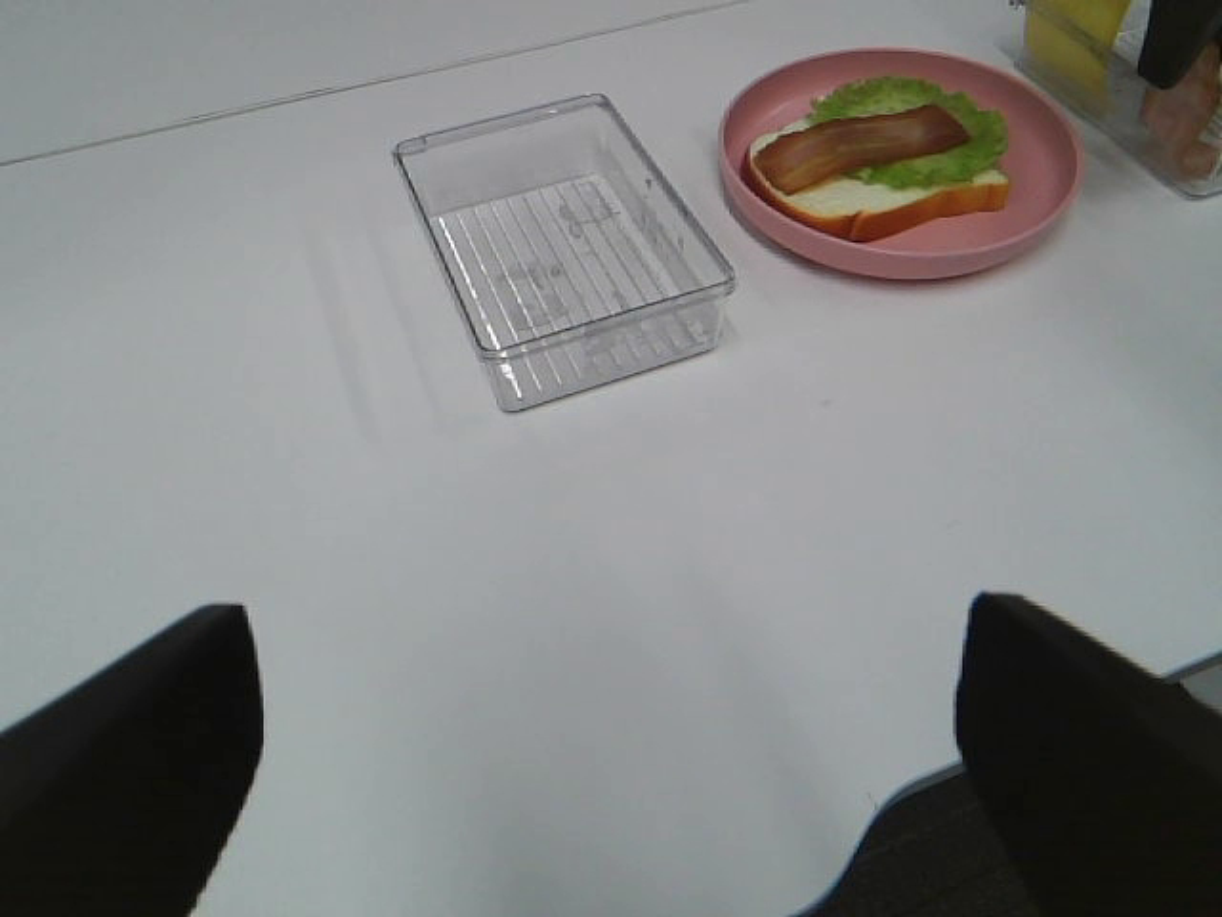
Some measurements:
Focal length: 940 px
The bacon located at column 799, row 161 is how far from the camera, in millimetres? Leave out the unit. 553
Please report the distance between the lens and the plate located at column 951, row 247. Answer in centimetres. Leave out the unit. 53.9
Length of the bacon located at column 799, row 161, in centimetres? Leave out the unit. 12.6
